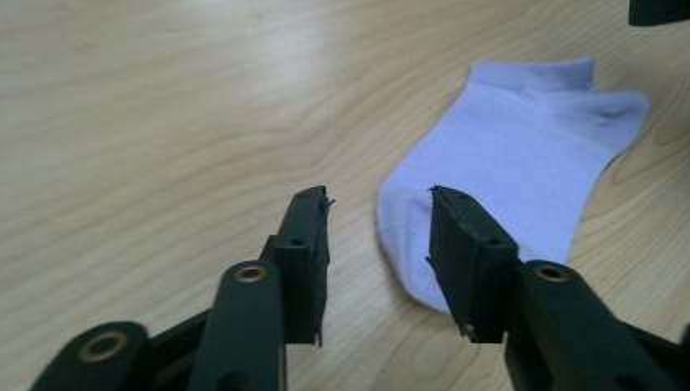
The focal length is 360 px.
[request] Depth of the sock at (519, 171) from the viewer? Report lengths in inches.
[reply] Around 6.9 inches.
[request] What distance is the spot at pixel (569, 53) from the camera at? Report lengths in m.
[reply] Estimated at 0.244 meters.
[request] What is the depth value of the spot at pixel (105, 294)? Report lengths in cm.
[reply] 12.8 centimeters from the camera.
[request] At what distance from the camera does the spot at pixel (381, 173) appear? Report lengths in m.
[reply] Maybe 0.170 meters.
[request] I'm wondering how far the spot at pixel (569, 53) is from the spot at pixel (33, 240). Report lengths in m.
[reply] 0.316 meters
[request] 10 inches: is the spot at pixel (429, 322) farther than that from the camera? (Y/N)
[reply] N
